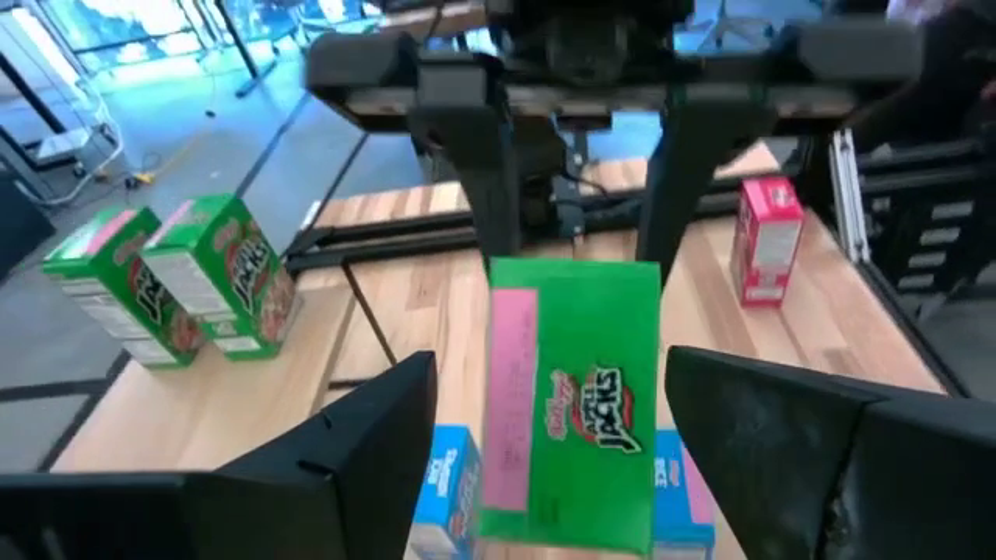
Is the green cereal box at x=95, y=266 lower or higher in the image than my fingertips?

higher

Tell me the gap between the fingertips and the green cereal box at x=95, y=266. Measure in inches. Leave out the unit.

15.2

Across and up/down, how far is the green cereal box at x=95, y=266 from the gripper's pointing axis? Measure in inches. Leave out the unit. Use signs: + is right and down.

[-11.8, 2.1]

